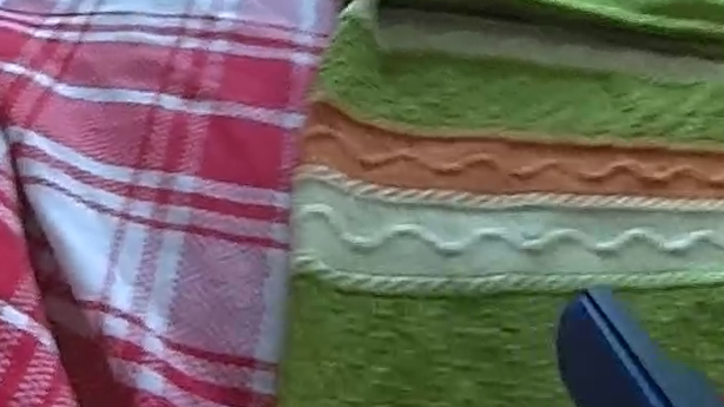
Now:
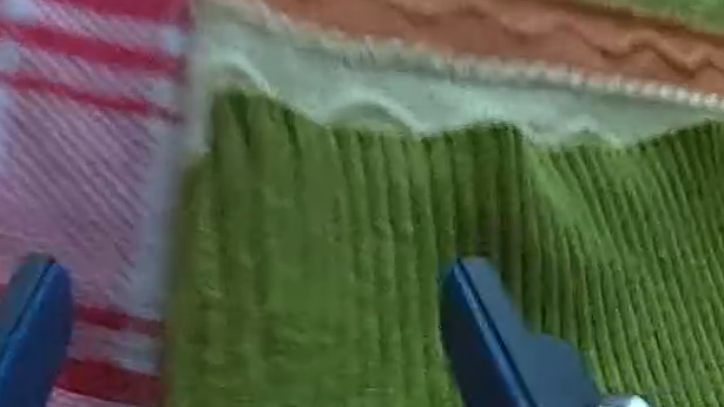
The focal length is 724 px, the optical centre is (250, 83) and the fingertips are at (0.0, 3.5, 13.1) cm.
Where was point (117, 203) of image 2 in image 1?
[251, 298]
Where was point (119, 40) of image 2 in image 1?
[250, 201]
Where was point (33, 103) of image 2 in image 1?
[197, 241]
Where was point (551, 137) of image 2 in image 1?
[537, 242]
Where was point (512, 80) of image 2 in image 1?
[509, 207]
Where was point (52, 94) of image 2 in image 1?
[210, 236]
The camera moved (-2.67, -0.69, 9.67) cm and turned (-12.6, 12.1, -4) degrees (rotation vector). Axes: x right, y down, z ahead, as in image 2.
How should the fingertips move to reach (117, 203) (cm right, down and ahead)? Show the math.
Match in image 1: (251, 298)
Lens distortion: too large to triangulate
Estimated depth ≈ 14.0 cm
Right of the camera = (x - centre x) * depth / focal length = (117 - 250) * 14.0 / 724 = -2.6 cm
Down from the camera = (y - centre y) * depth / focal length = (203 - 83) * 14.0 / 724 = 2.3 cm
Offset = (right, down, depth) - fingertips = (-2.6, 2.3, 14.0) - (0.0, 3.5, 13.1) = (-2.6, -1.2, 0.9) cm
Is that point where the fingertips would close? maybe
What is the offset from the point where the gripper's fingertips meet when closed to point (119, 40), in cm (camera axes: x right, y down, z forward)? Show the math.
Match in image 1: (250, 201)
Lens distortion: too large to triangulate
Estimated depth ≈ 16.1 cm
Right of the camera = (x - centre x) * depth / focal length = (119 - 250) * 16.1 / 724 = -2.9 cm
Down from the camera = (y - centre y) * depth / focal length = (40 - 83) * 16.1 / 724 = -1.0 cm
Offset = (right, down, depth) - fingertips = (-2.9, -1.0, 16.1) - (0.0, 3.5, 13.1) = (-2.9, -4.5, 3.0) cm
Is that point where the fingertips would close? no
